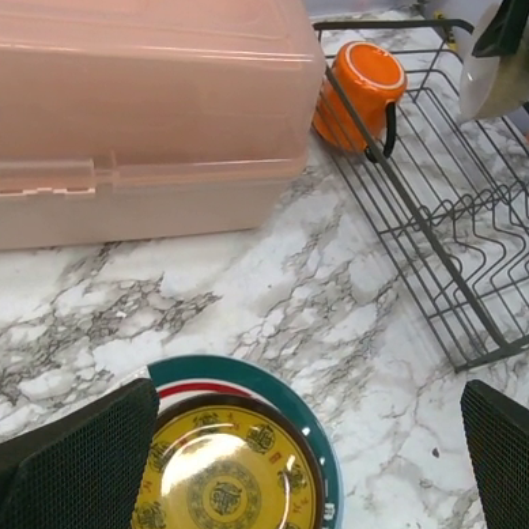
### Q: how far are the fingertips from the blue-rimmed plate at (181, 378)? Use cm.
28.4 cm in a straight line.

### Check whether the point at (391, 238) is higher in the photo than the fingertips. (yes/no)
Yes.

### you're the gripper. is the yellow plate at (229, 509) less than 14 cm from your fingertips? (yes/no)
no

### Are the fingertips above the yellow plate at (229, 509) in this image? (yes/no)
Yes.

